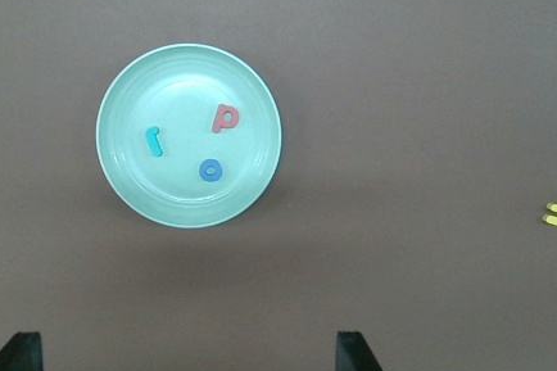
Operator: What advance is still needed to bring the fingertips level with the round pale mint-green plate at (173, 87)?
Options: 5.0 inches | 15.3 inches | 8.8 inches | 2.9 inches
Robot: 15.3 inches
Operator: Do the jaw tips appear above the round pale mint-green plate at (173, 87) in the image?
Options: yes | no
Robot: no
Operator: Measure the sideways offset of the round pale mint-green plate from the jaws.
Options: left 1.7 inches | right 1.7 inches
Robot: left 1.7 inches
